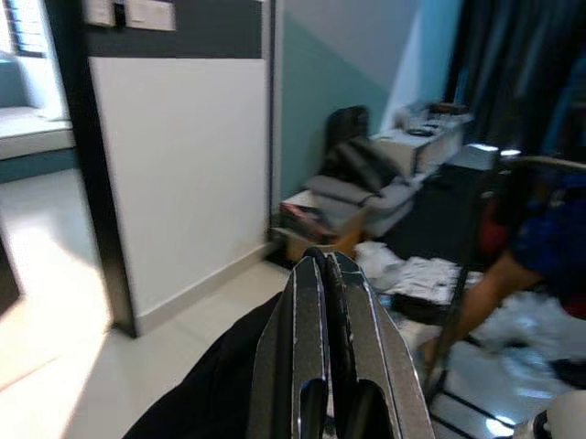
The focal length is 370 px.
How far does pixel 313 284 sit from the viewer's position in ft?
0.280

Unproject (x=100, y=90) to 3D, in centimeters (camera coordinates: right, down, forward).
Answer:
(-50.1, -33.2, 95.5)

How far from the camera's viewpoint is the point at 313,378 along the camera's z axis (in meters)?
0.066

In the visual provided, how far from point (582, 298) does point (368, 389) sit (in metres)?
1.129

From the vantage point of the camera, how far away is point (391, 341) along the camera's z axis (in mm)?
73

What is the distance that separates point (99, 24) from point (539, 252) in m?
1.221

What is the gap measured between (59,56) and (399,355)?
44.76 inches

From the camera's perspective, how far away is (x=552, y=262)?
0.899 m

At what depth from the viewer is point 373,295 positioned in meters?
0.083

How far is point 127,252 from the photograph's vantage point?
44.59 inches

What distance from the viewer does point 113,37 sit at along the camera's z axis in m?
0.944

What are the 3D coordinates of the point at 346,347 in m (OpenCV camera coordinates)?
(0.010, 0.025, 0.071)

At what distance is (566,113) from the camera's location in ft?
2.857

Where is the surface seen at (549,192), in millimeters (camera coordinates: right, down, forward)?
(621, -62, 888)

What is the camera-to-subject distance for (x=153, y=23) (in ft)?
3.327
